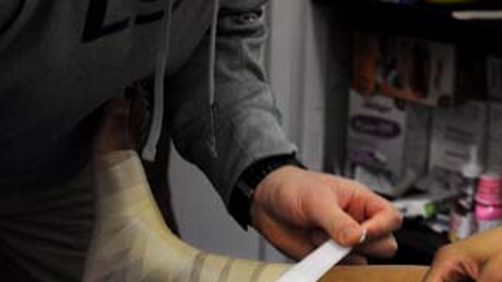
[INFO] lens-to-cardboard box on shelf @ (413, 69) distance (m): 2.95
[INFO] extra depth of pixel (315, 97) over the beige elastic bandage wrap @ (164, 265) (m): 0.93
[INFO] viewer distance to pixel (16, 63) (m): 1.88
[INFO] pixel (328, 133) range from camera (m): 3.09
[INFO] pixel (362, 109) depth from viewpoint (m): 3.05
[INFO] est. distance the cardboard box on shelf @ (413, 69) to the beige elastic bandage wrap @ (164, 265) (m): 1.01
